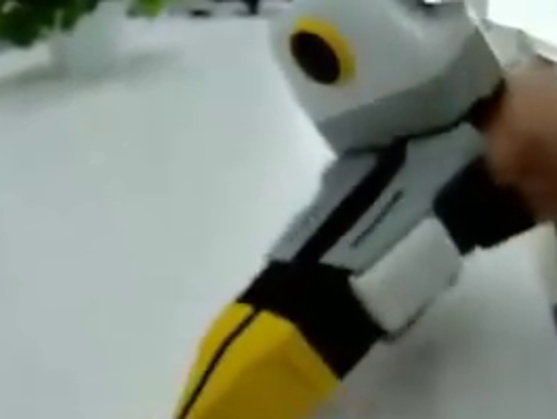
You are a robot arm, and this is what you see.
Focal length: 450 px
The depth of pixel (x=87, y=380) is 0.160m.
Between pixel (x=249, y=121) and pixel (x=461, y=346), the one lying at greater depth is pixel (x=249, y=121).
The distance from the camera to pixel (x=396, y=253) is 0.115m.
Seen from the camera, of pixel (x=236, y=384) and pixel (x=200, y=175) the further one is pixel (x=200, y=175).
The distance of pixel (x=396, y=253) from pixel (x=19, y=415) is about 0.148m.
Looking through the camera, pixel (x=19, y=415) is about 0.138m away.
